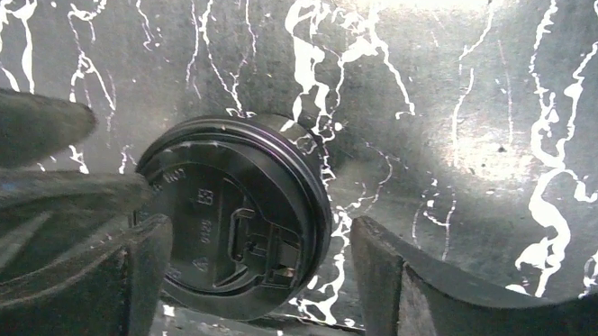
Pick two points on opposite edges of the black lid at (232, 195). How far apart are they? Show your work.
Actual size ≈ 8.7 cm
Opposite edges: (231, 117), (234, 318)
Size in the image = sqrt((234 - 231)^2 + (318 - 117)^2) = 201 px
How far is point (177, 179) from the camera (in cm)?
15.5
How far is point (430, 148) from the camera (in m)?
0.23
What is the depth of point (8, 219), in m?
0.11
